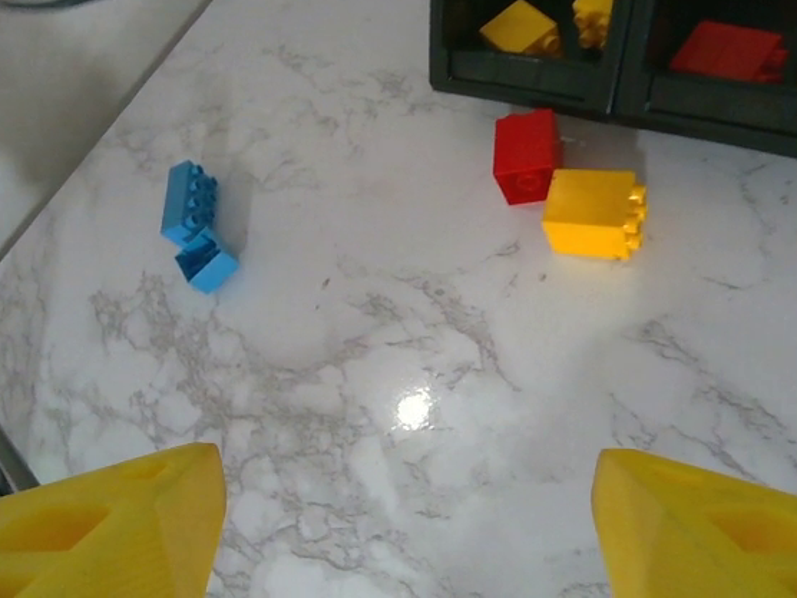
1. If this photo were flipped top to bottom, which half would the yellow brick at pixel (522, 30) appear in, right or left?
right
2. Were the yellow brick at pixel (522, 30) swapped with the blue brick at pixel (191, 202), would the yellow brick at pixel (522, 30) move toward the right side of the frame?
no
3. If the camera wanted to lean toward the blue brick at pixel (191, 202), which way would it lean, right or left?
left
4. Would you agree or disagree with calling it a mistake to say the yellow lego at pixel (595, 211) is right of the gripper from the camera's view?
disagree
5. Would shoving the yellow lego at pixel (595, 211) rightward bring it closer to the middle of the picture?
no
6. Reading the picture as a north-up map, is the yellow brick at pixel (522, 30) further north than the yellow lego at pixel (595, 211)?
yes
